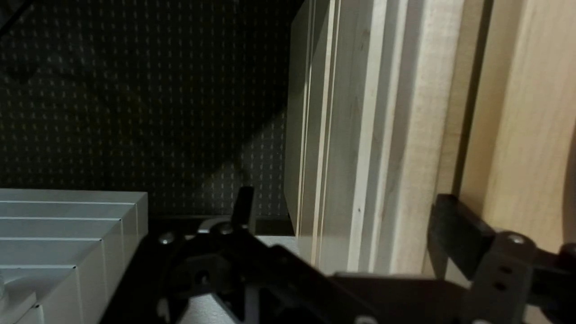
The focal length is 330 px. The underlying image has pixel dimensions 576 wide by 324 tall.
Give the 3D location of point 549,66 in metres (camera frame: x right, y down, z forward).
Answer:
(0.099, -0.037, 0.125)

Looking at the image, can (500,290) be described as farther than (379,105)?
No

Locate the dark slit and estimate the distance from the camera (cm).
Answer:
[470, 112], 15.8 cm

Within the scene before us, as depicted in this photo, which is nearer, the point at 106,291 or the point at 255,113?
the point at 106,291

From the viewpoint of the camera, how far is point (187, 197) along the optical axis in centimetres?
88.4

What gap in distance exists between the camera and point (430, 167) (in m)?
0.16

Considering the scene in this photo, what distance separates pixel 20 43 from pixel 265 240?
0.74 m

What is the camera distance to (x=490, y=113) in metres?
0.14

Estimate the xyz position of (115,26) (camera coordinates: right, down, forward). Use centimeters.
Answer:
(-40.2, -31.9, 77.0)

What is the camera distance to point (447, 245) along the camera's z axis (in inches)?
5.80

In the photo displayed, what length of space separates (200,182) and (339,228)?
0.66m

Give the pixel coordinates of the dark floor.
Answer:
[180,89]

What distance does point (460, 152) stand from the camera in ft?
0.54

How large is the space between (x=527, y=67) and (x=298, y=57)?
0.51m

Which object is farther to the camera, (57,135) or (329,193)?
(57,135)

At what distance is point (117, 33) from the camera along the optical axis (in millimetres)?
773

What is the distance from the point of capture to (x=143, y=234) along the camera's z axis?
696 mm

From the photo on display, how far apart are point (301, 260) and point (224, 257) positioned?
2.7cm

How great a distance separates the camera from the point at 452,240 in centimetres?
14.3

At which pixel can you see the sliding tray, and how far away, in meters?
(428, 122), 0.158 meters
